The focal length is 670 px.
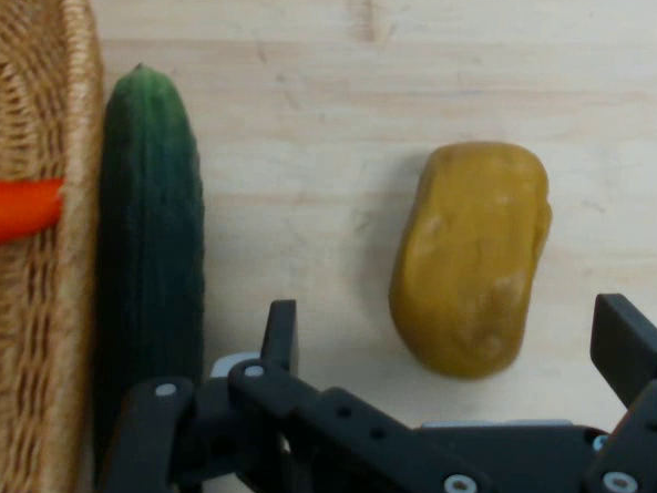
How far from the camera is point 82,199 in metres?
0.215

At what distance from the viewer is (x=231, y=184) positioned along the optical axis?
0.265 metres

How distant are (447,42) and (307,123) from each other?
0.069 meters

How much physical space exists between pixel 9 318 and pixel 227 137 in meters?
0.105

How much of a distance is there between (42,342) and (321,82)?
0.481 ft

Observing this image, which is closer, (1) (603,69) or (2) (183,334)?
(2) (183,334)

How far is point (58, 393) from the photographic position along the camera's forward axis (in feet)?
0.650

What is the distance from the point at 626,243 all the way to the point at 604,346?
0.102 meters

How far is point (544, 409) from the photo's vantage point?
0.248 m

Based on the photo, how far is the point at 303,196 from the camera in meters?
0.265

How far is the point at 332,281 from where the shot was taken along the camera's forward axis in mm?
257

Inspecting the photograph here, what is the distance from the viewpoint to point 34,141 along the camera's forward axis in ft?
0.828

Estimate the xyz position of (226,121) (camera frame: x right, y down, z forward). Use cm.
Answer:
(-4.1, -5.1, 27.2)

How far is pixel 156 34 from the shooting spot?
0.916 feet

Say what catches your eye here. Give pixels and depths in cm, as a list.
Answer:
- yellow-brown potato [472,258]: 21.9 cm

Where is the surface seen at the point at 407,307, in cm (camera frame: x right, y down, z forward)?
(2.7, 2.1, 22.6)

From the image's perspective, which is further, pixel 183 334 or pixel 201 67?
pixel 201 67
